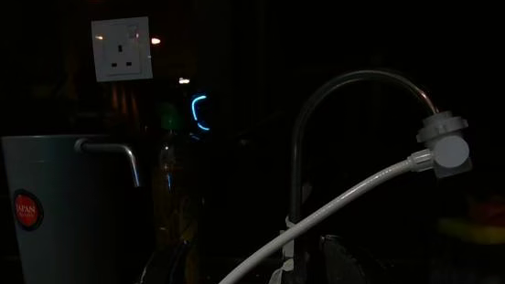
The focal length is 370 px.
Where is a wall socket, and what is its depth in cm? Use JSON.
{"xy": [122, 47], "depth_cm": 51.8}
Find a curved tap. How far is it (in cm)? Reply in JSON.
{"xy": [297, 164], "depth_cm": 46.0}
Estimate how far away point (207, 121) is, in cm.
52.5
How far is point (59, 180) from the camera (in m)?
0.409
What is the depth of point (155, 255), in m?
0.092
